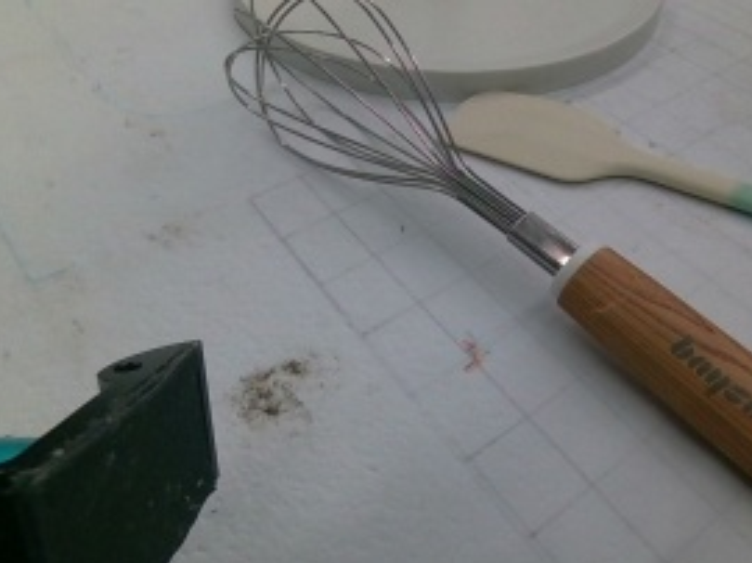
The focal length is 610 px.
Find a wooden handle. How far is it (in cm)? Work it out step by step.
Pixel: (717, 383)
Opposite edges: (682, 416), (743, 347)
Size in the image = √((743 − 682)² + (416 − 347)²) = 92 px
Physical size ≈ 2.2 cm
Distance from the camera = focal length × physical size / size in the image = 610 × 2.2 / 92 = 14.6 cm
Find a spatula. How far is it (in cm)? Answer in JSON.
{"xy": [525, 132], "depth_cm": 22.5}
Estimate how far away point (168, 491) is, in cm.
8.0
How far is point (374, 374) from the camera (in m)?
0.16
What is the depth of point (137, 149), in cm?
21.8
